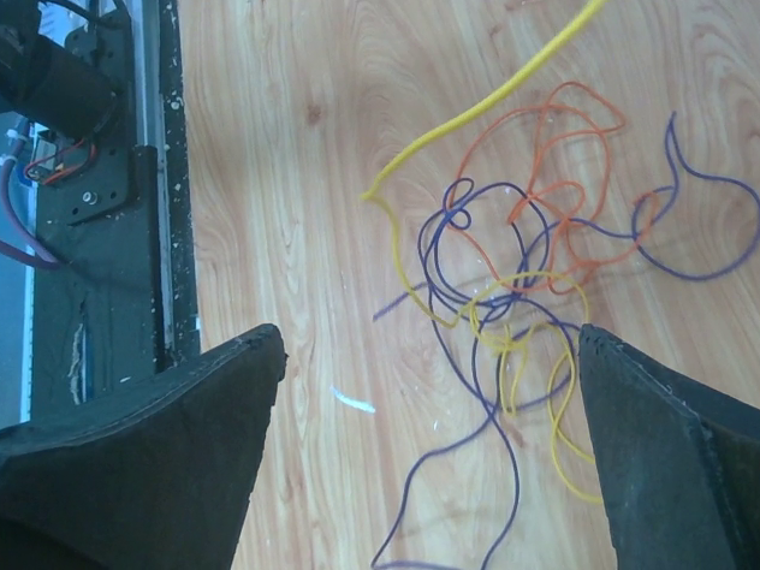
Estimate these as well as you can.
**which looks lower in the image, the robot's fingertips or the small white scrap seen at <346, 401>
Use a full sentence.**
In the image, the small white scrap seen at <346, 401> appears lower than the robot's fingertips.

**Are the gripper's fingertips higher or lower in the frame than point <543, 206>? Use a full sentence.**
The gripper's fingertips are lower in the frame.

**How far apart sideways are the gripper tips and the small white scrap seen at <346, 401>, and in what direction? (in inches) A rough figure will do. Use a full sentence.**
Compared with the fingertips, the small white scrap seen at <346, 401> sits off to the side by 2 inches left.

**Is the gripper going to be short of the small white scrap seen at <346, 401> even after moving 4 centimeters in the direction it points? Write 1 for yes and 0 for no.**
1

